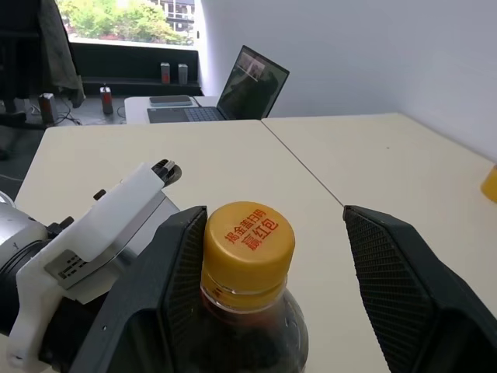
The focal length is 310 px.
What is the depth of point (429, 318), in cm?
6.0
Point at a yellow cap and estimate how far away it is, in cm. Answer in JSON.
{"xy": [249, 238], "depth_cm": 8.7}
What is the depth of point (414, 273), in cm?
6.5
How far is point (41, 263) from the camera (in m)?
0.113
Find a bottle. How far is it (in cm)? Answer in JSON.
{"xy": [252, 330], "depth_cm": 9.8}
